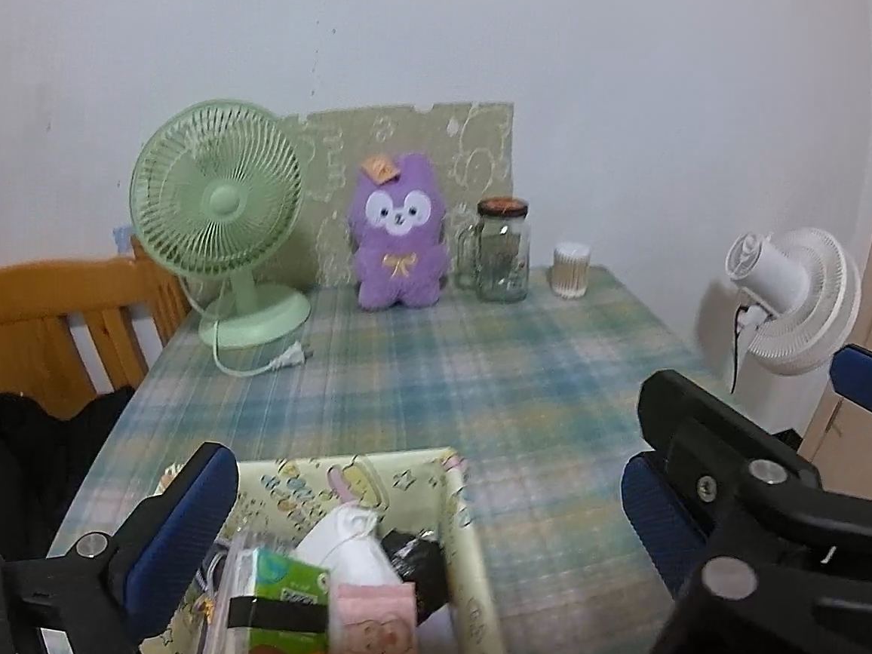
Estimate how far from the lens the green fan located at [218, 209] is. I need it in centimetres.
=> around 46.7 centimetres
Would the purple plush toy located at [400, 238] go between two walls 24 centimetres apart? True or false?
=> true
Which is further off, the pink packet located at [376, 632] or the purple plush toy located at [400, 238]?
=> the purple plush toy
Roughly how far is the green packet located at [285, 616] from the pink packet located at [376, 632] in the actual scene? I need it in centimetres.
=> around 4.7 centimetres
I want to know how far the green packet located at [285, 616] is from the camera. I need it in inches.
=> around 7.7 inches
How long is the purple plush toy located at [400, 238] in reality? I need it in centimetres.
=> around 20.1 centimetres
